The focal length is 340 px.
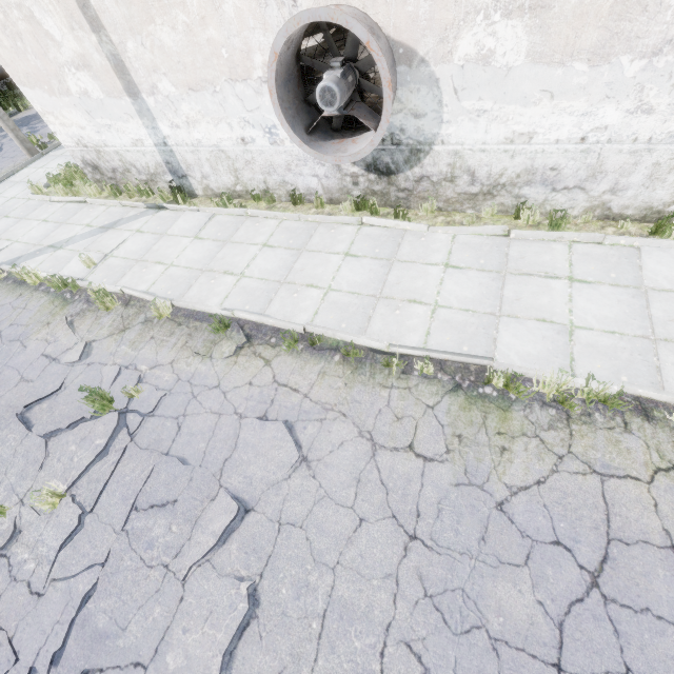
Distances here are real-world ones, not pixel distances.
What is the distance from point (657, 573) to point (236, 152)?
9.83 m

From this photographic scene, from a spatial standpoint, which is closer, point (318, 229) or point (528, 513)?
point (528, 513)

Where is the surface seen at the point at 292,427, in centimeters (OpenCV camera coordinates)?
(-64, 130, 485)

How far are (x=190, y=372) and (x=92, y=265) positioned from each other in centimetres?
485

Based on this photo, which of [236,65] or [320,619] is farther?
[236,65]

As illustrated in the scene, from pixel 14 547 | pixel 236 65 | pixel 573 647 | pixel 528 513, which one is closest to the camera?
pixel 573 647

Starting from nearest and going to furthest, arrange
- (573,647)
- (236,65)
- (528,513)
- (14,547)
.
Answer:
(573,647), (528,513), (14,547), (236,65)

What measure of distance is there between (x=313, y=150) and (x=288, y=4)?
207 cm

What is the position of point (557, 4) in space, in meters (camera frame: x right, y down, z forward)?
(2.89, -4.36, 4.42)

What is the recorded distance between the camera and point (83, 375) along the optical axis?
6.15 metres

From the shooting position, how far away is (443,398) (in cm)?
472

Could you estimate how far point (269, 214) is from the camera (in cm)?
820

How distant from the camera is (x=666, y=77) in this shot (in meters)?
4.59

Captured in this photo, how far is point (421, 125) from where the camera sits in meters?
6.12

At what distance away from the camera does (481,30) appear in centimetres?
486

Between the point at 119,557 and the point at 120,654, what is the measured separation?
3.07 ft

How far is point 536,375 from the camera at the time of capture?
457 centimetres

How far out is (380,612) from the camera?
11.3 feet

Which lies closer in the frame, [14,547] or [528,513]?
[528,513]

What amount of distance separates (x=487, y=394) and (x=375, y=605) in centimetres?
284

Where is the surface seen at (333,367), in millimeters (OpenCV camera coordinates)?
(-58, 476, 5348)

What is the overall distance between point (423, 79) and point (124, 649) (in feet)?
28.5

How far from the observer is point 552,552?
3508mm
